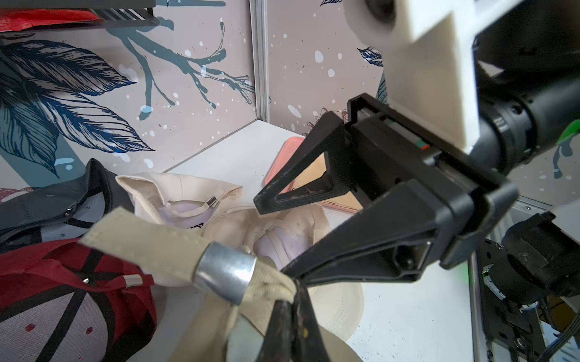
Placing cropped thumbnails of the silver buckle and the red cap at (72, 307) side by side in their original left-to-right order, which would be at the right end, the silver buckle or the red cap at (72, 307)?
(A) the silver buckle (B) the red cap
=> A
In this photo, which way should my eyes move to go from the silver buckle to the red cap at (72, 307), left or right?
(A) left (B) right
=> A
